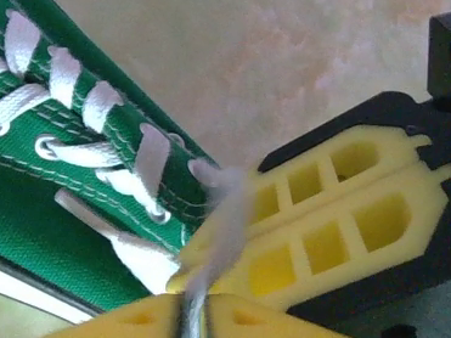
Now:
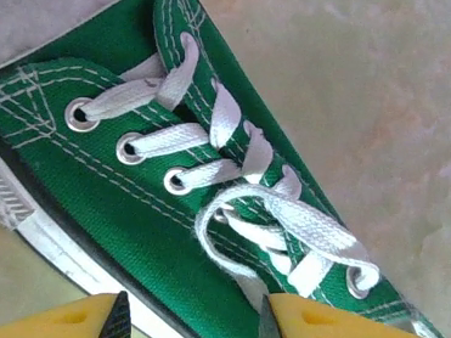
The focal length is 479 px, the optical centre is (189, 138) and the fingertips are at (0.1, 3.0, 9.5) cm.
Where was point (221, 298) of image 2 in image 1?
[62, 235]
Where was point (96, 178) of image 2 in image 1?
out of view
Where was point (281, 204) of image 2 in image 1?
[101, 117]
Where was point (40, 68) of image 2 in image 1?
out of view
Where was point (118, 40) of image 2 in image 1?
out of view
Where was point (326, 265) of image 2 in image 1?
[161, 164]
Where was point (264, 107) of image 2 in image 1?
[79, 32]
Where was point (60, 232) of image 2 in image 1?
out of view
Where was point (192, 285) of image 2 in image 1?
[27, 229]
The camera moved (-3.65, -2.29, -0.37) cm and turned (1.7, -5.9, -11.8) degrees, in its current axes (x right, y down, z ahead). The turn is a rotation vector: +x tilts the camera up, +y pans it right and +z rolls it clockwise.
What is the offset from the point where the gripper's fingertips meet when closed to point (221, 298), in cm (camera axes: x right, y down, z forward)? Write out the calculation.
Match in image 1: (62, 235)
Lens distortion: small
With the camera's turn undone = (62, 235) rotated by (-1.7, 5.9, 11.8) degrees = (95, 225)
Parallax in x = 95 - 221 = -126 px
Pixels from centre = 95 - 189 = -94 px
Depth = (focal length * move right - pixels from centre * move ahead) / parallax = (479 * (-3.65) - (-94) * (-0.37)) / (-126) = (-1748.35 - 34.78) / (-126) = -1783.13 / (-126) = 14.2 cm
Right of the camera = (x - centre x) * depth / focal length = (221 - 189) * 14.2 / 479 = 0.9 cm
Down from the camera = (y - centre y) * depth / focal length = (298 - 138) * 14.2 / 479 = 4.7 cm
Offset = (right, down, depth) - fingertips = (0.9, 4.7, 14.2) - (0.1, 3.0, 9.5) = (0.8, 1.7, 4.7) cm
Between the fingers? no
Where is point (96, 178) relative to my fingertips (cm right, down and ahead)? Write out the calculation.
Match in image 1: out of view, so can't triangulate
Estimated depth ≈ 13.2 cm
Right of the camera = (x - centre x) * depth / focal length = (96 - 189) * 13.2 / 479 = -2.6 cm
Down from the camera = (y - centre y) * depth / focal length = (178 - 138) * 13.2 / 479 = 1.1 cm
Offset = (right, down, depth) - fingertips = (-2.6, 1.1, 13.2) - (0.1, 3.0, 9.5) = (-2.7, -1.9, 3.7) cm
Between the fingers? no
